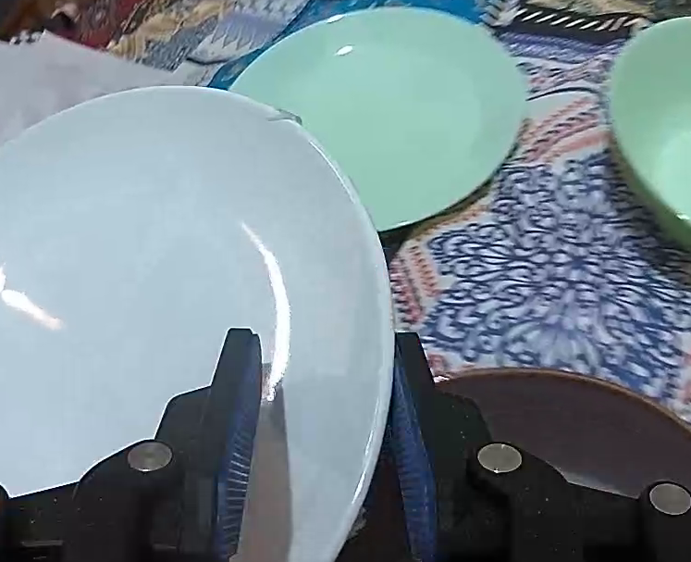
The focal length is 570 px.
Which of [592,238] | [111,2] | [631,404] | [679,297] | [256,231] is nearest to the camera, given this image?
[256,231]

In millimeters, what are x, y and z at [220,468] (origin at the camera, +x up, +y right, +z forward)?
(-28, -18, 81)

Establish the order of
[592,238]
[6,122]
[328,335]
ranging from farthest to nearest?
[6,122] > [592,238] > [328,335]

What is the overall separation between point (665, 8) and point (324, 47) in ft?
0.78

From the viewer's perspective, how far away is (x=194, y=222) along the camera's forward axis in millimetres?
161

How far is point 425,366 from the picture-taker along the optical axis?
0.356 ft

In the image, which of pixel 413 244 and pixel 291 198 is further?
pixel 413 244

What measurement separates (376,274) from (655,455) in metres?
0.13

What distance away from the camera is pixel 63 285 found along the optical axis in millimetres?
171

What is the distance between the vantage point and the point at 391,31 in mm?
349

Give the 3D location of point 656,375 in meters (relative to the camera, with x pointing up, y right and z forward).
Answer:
(-0.039, 0.118, 0.193)

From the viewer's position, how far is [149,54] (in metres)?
0.65

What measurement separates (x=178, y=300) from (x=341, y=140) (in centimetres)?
19.1

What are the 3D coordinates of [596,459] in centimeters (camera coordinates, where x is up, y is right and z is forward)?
(-6.3, 8.6, 17.8)

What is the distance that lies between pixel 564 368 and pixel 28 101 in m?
0.70

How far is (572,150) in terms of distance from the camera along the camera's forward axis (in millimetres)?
259

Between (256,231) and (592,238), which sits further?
(592,238)

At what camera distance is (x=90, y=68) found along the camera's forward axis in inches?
24.02

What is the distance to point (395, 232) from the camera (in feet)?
0.92

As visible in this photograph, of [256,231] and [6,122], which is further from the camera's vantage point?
[6,122]

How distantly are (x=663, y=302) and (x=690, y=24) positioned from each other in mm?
144

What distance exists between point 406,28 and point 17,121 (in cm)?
54.2

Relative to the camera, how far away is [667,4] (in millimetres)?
311
